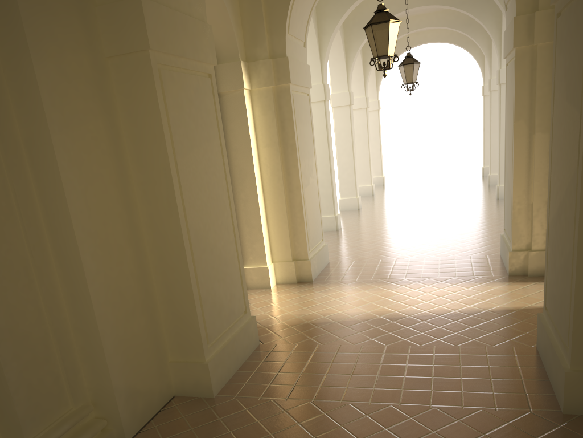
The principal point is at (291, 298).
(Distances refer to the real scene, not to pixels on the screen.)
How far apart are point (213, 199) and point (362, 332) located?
2.73m

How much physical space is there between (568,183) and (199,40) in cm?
403

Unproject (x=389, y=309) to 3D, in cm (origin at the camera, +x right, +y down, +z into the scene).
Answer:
(151, 17, 766)

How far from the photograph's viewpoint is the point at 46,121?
400 centimetres

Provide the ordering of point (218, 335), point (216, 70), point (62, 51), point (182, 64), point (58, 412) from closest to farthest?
point (62, 51)
point (58, 412)
point (182, 64)
point (218, 335)
point (216, 70)

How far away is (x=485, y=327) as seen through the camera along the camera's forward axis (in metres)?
6.59

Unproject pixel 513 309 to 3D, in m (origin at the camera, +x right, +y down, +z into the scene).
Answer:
(3.15, 0.15, 7.09)

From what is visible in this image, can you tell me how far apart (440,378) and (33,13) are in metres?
5.00

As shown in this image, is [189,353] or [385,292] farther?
[385,292]

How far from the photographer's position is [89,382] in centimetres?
478

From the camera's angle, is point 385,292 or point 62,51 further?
point 385,292

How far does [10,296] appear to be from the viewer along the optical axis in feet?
13.2

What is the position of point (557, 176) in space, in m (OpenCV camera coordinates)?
(2.56, -1.17, 4.79)

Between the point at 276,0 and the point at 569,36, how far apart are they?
18.2 ft

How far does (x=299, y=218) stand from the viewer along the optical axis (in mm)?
9378

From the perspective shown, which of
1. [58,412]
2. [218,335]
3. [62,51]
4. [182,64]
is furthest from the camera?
[218,335]

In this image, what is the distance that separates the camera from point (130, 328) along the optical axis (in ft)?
16.4

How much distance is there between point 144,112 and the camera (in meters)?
4.80

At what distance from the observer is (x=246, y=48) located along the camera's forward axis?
8.58 meters

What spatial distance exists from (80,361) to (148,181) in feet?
6.17

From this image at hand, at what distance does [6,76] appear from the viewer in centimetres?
397

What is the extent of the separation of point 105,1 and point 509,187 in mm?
6919

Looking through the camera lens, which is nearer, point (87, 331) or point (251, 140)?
point (87, 331)
